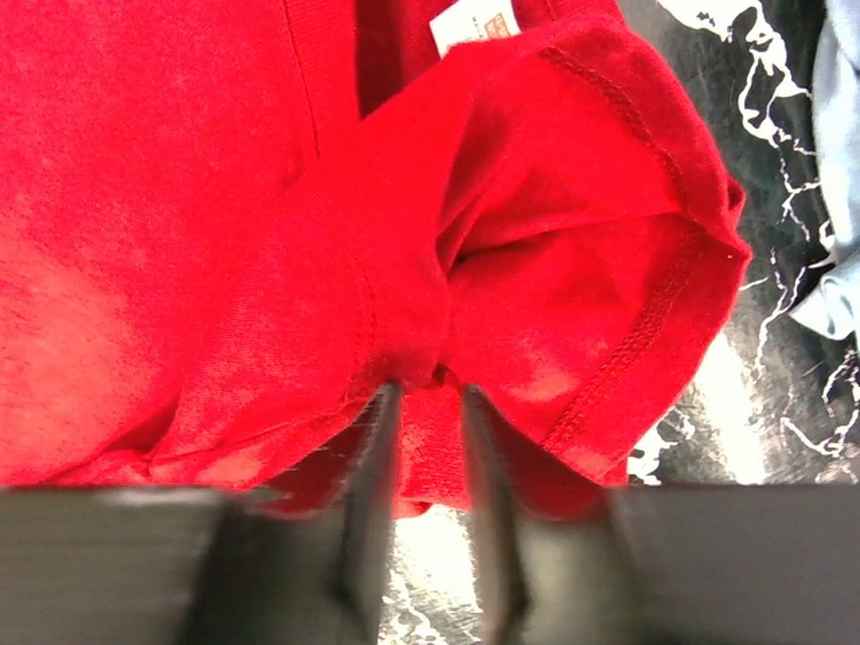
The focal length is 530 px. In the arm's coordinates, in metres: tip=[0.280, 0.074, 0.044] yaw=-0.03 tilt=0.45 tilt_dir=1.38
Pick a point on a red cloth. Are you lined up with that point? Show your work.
Red cloth: at (234, 251)
Spot straight below the gripper: (426, 374)
Gap right in the picture ≈ -0.057 m
Gap up in the picture ≈ 0.034 m
Picture right, in the arm's axes = (cos(yaw), sin(yaw)) = (cos(-0.03), sin(-0.03)) = (1.000, -0.030)
Picture up, in the arm's axes = (-sin(yaw), cos(yaw)) = (0.030, 1.000)
Move = gap right × picture right + gap up × picture up = -0.057 × (1.000, -0.030) + 0.034 × (0.030, 1.000) = (-0.056, 0.036) m
Target = tip + move = (0.280, 0.074) + (-0.056, 0.036) = (0.224, 0.110) m
Distance to move = √((-0.056)² + 0.036²) = 0.067 m
Lined up (within 0.02 m)? 0.067 ≥ 0.02, so no
